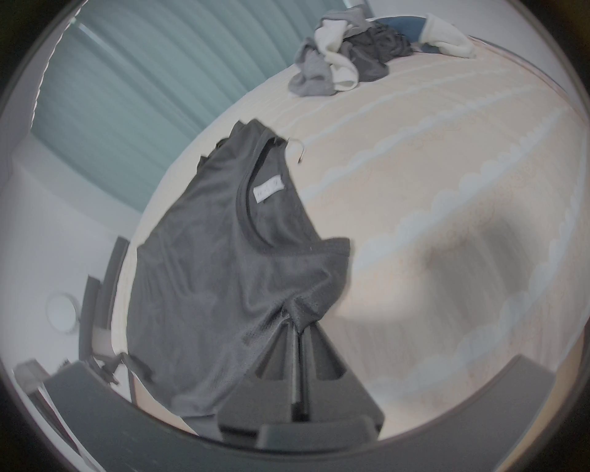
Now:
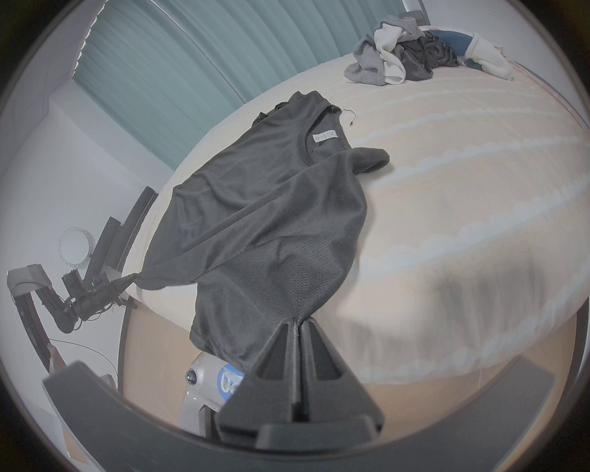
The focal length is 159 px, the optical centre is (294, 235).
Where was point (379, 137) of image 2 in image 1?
[338, 181]
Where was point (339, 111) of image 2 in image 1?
[284, 142]
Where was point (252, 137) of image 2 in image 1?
[198, 187]
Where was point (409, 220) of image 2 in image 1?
[390, 336]
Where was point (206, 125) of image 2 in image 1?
[165, 162]
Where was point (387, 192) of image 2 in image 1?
[358, 289]
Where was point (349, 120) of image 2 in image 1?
[296, 156]
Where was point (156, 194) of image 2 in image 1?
[129, 242]
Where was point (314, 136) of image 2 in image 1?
[256, 191]
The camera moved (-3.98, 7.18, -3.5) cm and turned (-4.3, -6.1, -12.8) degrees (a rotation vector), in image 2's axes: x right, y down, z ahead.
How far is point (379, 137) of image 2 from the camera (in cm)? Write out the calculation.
In image 1: (338, 181)
Lens distortion: too large to triangulate
Estimated depth: about 15.9 cm
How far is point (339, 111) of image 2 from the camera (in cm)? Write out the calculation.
In image 1: (284, 142)
Lens distortion: too large to triangulate
Estimated depth: about 22.9 cm
